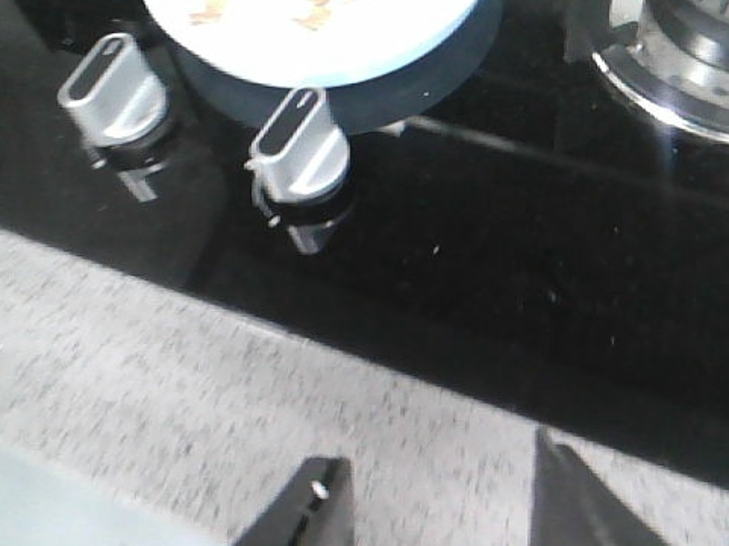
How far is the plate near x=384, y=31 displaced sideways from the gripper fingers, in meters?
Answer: 0.025 m left.
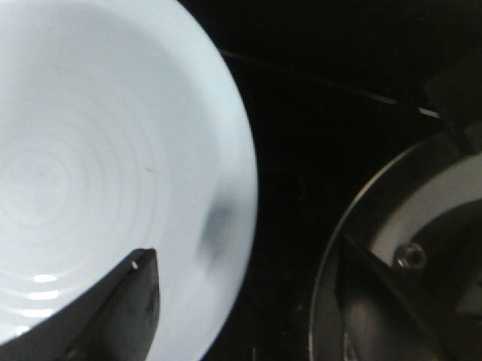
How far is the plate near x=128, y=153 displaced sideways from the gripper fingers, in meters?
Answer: 0.048 m left.
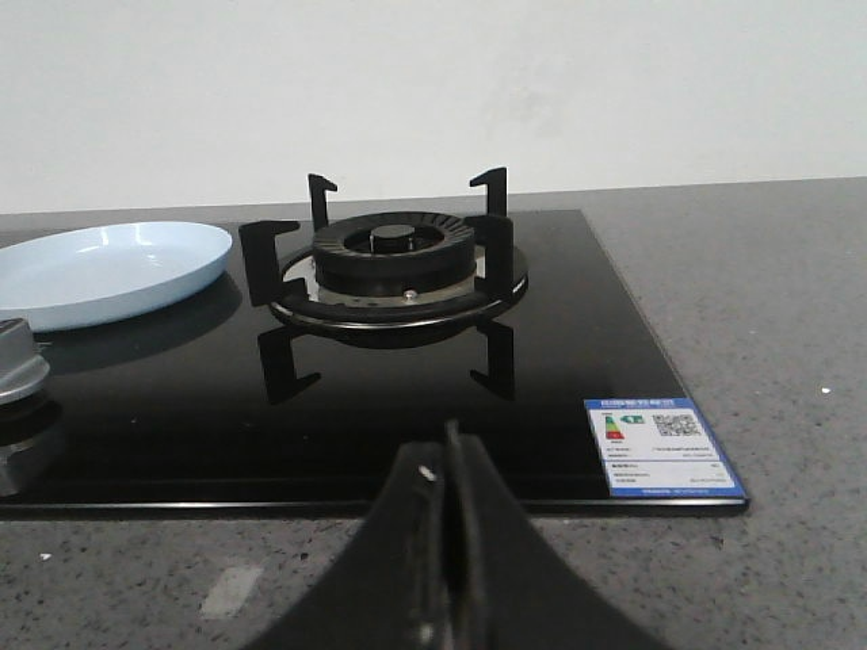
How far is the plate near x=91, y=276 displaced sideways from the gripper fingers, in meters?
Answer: 0.248 m left.
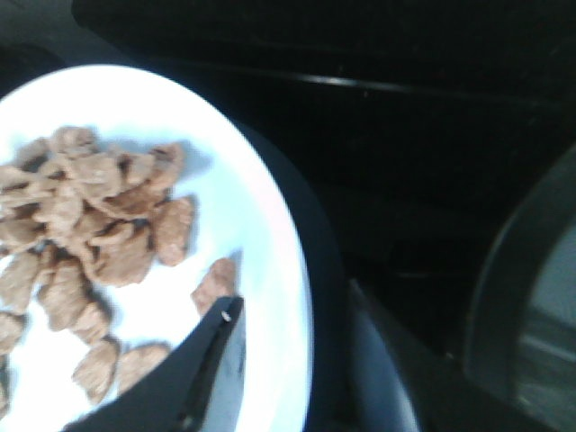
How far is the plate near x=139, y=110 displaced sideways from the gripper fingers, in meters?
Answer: 0.059 m left.
